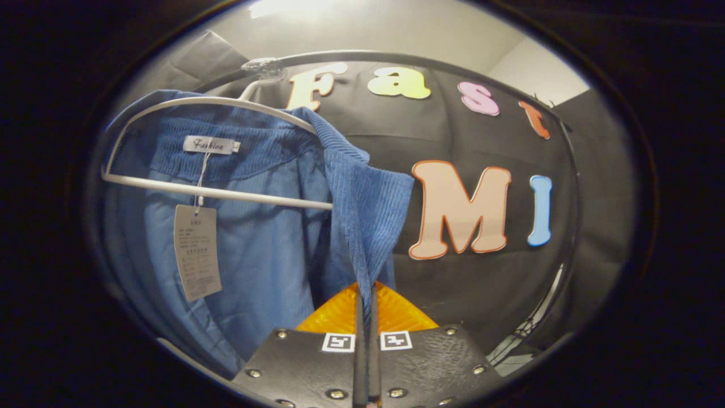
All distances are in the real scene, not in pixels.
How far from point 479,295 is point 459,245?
0.754 ft

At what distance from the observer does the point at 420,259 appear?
461mm

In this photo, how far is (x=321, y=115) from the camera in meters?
0.529

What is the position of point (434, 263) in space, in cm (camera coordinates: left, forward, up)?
(-20.1, 46.0, -17.6)

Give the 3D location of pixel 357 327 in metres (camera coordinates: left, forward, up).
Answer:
(0.003, 0.074, -0.069)

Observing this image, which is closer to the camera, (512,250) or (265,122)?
(265,122)

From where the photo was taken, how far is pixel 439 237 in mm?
462

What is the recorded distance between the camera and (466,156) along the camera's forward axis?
1.587 feet

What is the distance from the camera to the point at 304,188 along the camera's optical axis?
17.2 cm

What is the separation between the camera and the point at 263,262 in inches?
5.55

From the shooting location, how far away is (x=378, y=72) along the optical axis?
1.836 feet

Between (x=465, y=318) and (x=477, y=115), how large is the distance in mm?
842

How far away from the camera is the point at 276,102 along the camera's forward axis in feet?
1.804

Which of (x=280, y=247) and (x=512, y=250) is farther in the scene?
(x=512, y=250)

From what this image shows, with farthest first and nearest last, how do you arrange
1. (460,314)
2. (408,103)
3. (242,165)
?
(408,103) > (460,314) > (242,165)

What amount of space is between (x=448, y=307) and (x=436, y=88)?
913 mm

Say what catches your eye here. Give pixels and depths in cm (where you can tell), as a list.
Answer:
- hanger [226,192]
- garment [255,243]: 14.1 cm
- paper tag [196,252]
- rail [362,55]

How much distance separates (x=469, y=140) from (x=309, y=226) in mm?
598
